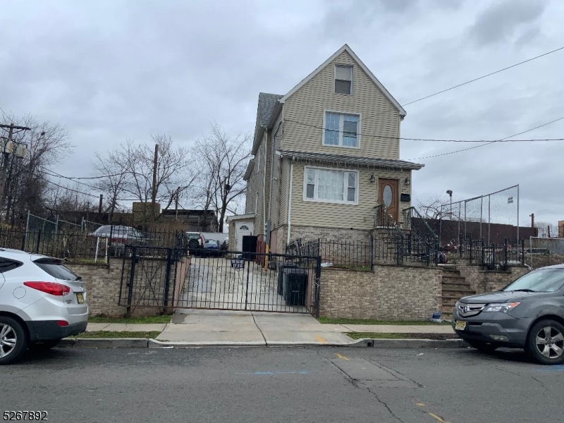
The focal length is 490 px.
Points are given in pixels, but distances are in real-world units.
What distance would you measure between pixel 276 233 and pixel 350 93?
715 cm

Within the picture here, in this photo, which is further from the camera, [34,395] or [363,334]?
[363,334]

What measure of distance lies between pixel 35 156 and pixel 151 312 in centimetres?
2288

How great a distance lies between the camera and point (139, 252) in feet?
41.3

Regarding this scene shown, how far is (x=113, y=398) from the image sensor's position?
5.65 meters

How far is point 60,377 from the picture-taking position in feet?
21.7

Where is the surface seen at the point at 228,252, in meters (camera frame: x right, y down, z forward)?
(-1.31, 1.01, 11.98)

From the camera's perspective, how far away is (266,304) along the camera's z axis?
1416 centimetres

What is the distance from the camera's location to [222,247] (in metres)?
37.3

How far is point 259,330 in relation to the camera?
11.2 metres

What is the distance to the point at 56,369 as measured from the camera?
23.5 ft

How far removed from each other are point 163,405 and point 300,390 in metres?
1.77

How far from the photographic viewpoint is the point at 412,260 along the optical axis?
49.4ft

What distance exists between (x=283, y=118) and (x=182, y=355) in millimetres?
14504

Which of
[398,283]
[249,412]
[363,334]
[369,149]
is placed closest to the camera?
[249,412]

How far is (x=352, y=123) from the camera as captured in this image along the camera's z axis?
21.9m

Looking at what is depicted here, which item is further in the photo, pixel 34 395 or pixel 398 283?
pixel 398 283

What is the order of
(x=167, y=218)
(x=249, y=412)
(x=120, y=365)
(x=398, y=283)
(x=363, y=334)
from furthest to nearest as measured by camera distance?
(x=167, y=218) → (x=398, y=283) → (x=363, y=334) → (x=120, y=365) → (x=249, y=412)

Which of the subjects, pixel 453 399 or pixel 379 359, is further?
pixel 379 359

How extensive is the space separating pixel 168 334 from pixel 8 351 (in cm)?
365

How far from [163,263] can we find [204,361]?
507 centimetres

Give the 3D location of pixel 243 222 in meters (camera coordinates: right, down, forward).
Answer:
(-2.42, 0.69, 30.77)

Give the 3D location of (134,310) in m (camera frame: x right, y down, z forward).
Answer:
(-3.75, 2.51, 12.40)
